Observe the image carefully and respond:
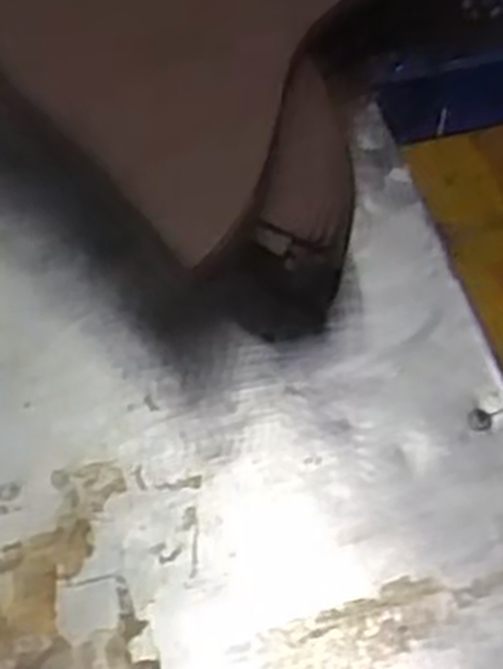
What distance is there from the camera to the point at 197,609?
499 millimetres

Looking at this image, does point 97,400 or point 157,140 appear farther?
point 97,400

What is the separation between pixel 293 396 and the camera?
0.546 meters

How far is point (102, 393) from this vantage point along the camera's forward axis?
54.8 cm

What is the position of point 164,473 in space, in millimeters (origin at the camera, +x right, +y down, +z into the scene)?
(-40, 64, 530)

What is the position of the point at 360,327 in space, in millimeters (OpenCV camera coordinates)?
(52, -3, 561)

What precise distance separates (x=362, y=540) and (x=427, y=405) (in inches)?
2.92

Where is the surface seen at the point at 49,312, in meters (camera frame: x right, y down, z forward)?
(-0.100, -0.011, 0.566)

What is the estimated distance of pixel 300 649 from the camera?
491mm

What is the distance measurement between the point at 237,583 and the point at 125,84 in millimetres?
224

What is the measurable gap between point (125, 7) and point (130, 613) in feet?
0.886

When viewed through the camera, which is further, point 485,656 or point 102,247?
point 102,247

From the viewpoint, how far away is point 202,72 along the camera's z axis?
519 mm

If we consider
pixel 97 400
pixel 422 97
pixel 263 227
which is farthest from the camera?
pixel 422 97

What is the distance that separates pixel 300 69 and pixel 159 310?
135 millimetres

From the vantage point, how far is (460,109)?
1.453m

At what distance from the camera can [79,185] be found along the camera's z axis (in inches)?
23.11

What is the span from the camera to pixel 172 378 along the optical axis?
55.2 centimetres

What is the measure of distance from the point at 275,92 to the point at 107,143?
79mm

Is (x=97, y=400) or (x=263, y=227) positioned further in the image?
(x=97, y=400)

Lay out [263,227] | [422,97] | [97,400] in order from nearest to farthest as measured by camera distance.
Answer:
[263,227] < [97,400] < [422,97]

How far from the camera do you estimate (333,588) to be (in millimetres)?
502

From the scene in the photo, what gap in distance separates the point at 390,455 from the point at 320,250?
108mm
